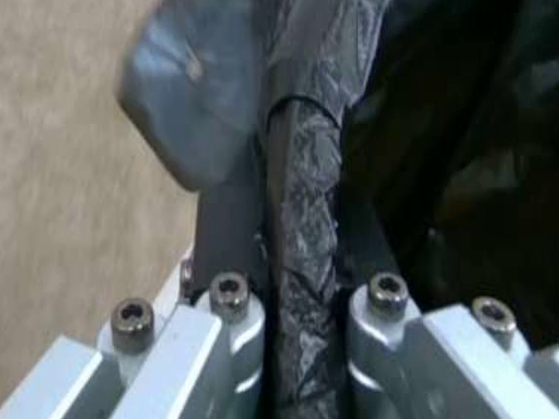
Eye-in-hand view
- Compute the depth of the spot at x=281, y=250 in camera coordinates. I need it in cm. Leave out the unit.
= 9.9
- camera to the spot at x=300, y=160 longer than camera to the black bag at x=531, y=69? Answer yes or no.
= no
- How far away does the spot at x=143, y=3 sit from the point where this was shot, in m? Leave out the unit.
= 0.908
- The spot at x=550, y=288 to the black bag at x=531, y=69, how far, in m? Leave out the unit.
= 0.075
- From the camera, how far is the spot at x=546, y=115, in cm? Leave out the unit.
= 18.5
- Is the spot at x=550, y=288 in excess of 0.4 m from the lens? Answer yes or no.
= no
